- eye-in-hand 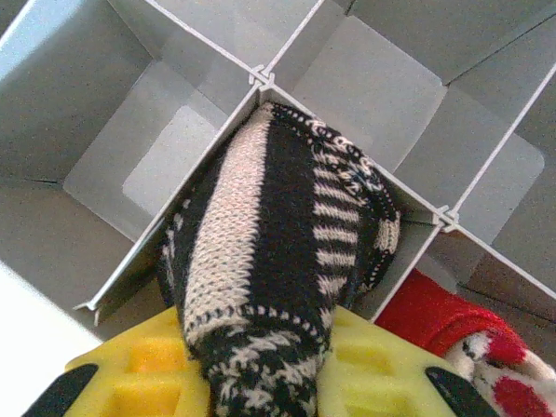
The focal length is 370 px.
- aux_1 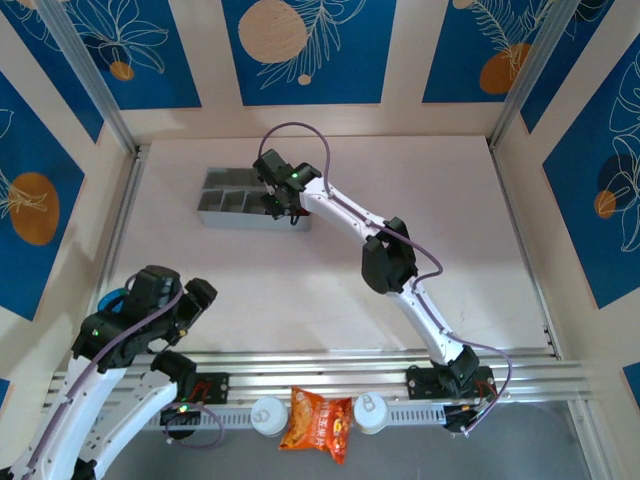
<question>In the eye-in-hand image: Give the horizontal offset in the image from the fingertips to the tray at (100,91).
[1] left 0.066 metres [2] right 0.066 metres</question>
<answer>1</answer>
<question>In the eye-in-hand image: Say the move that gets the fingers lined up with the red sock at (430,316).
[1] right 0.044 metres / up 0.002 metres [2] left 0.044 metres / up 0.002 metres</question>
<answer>1</answer>
